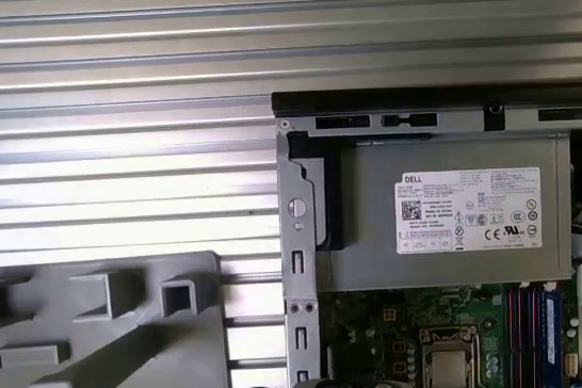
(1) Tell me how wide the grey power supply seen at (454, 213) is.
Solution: I'd put it at 7.6 cm.
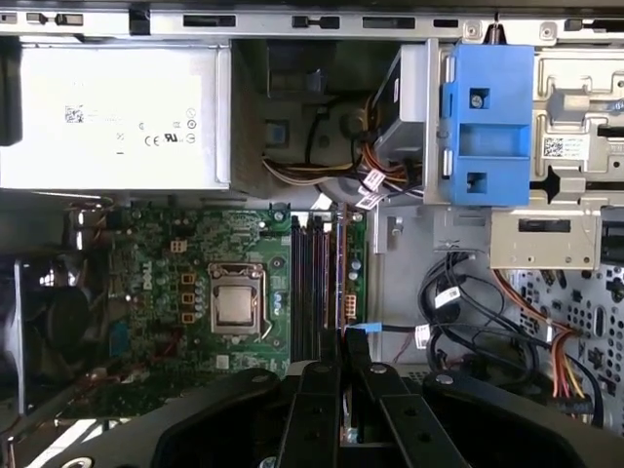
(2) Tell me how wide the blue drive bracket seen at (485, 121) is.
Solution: I'd put it at 4.5 cm.
